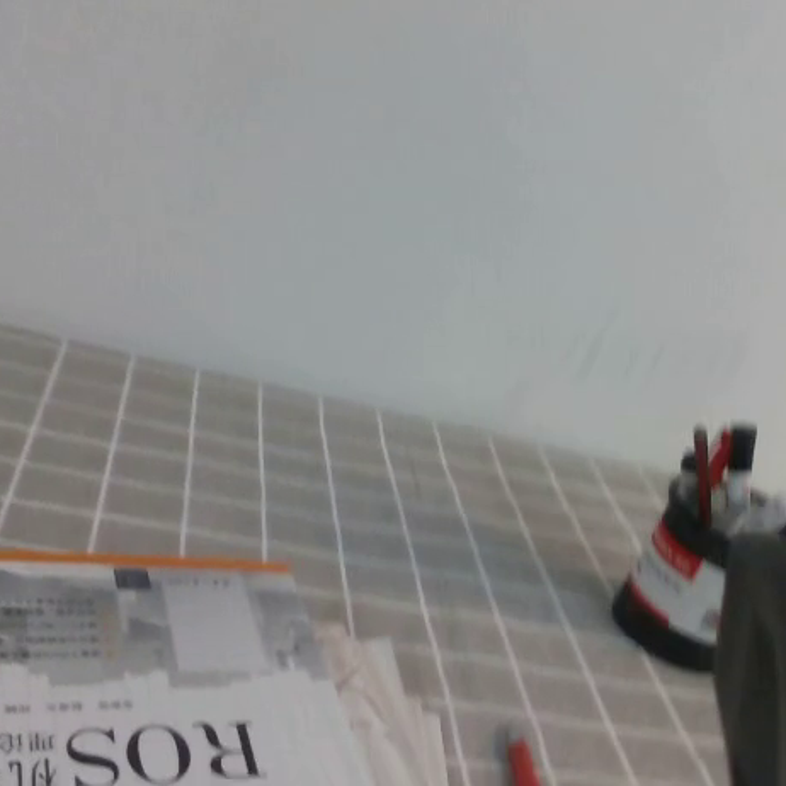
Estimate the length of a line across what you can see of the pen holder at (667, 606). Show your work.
Actual size ≈ 8.7 cm
Opposite edges: (652, 654), (714, 529)
Apparent size = √((714 - 652)² + (654 - 529)²) = 140 px
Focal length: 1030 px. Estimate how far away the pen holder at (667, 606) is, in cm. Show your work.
Depth = focal length · actual size / apparent size = 1030 · 8.7 / 140 = 64.0 cm
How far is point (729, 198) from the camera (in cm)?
77.9
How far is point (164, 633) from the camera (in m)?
0.432
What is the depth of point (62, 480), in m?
0.596
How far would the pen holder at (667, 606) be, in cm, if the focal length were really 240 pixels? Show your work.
Depth = focal length · actual size / apparent size = 240 · 8.7 / 140 = 14.9 cm
